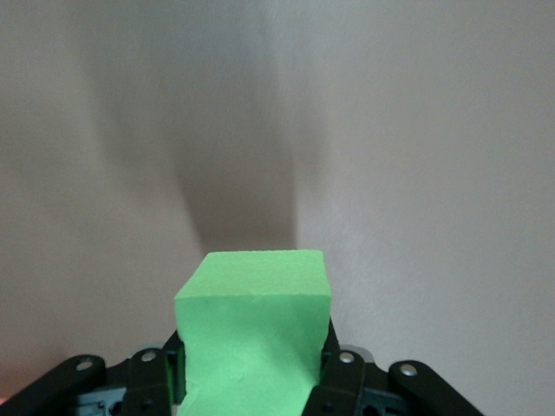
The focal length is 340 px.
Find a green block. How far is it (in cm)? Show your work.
Position in the image: (253, 308)
Opposite edges: (179, 333), (326, 333)
Apparent size = 326 - 179 = 147 px
Actual size ≈ 5.7 cm
Distance = focal length · actual size / apparent size = 340 · 5.7 / 147 = 13.2 cm
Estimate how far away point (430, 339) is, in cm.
25.3
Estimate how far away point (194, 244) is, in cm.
23.7
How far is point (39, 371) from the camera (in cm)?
26.4
